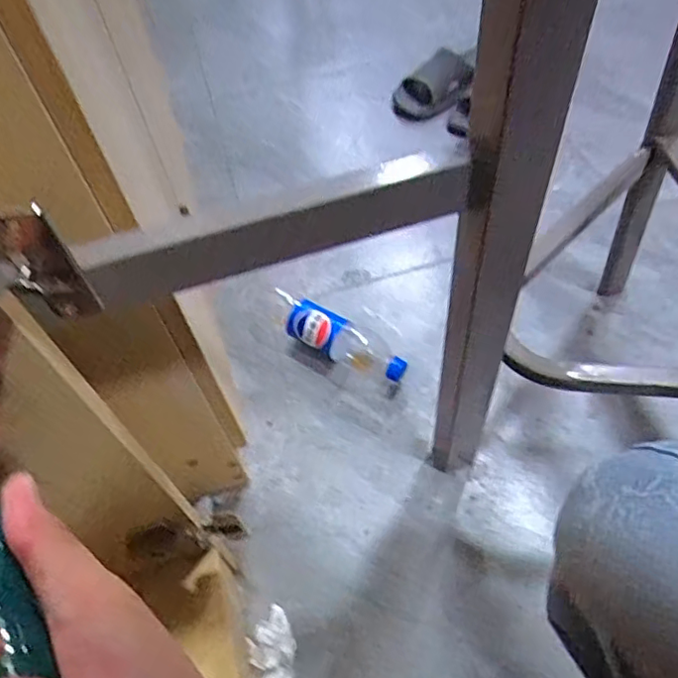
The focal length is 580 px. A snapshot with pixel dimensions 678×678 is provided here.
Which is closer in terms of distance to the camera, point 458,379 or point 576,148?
point 458,379

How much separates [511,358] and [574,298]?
365 millimetres

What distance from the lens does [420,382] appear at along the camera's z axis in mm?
759

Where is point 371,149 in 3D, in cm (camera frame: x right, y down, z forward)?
(5.9, -34.9, 105.9)

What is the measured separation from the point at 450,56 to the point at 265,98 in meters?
0.38

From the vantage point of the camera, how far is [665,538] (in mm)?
276

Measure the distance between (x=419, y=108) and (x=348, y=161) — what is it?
0.18m

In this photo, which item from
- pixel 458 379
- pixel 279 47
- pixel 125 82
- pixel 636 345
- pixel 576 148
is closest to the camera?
pixel 125 82

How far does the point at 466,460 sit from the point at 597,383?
0.24 m

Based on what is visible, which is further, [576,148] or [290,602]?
[576,148]

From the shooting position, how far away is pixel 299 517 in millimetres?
672

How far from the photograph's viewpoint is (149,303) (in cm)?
42.3

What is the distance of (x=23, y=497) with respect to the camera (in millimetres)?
200

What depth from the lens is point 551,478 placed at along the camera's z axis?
669mm

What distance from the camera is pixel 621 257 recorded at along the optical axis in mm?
789

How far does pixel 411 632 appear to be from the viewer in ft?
1.94

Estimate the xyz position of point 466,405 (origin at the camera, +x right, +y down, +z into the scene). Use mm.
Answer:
(156, 82, 704)

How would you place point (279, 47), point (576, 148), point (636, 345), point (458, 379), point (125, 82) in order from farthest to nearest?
1. point (279, 47)
2. point (576, 148)
3. point (636, 345)
4. point (458, 379)
5. point (125, 82)

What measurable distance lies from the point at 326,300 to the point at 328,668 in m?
0.48

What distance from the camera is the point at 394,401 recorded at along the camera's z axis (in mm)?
747

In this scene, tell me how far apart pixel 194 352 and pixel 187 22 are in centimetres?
127.7

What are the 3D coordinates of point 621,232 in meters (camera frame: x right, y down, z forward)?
(0.367, -0.138, 0.746)

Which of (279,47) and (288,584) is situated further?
(279,47)
